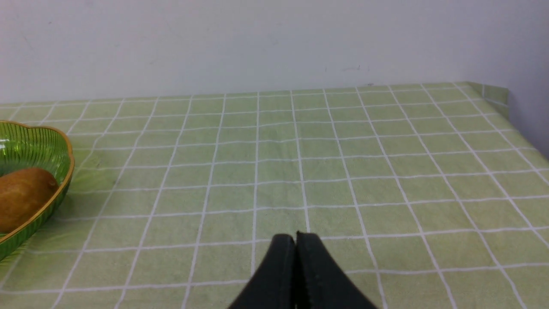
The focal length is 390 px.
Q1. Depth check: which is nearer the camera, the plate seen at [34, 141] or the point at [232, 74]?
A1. the plate seen at [34, 141]

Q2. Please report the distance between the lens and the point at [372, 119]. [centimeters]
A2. 53.6 centimeters

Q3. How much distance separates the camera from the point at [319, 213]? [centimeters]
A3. 38.6 centimeters

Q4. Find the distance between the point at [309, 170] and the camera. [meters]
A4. 0.444 meters

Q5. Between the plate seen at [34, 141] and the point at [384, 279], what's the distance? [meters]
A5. 0.398 meters

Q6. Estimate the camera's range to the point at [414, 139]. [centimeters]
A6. 49.5 centimeters

